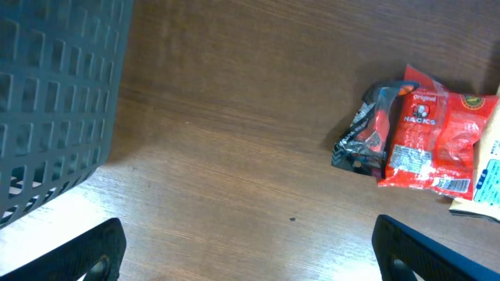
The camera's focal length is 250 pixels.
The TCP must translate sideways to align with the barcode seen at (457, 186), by 27 cm right.
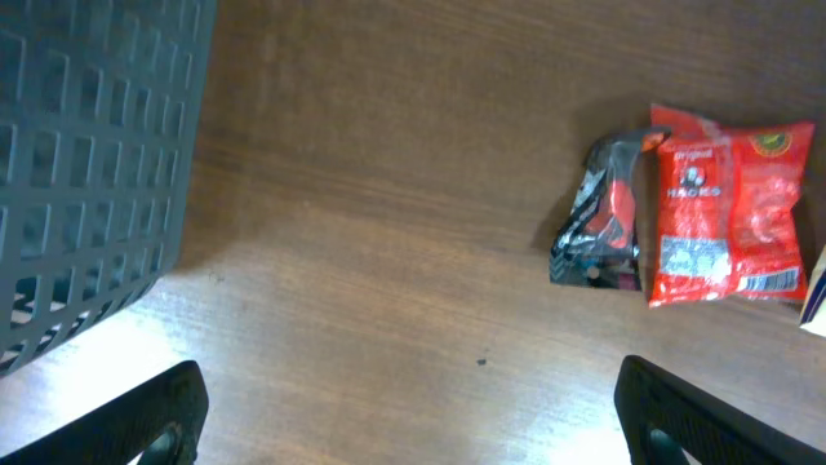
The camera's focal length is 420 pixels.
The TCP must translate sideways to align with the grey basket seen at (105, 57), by 17 cm left.
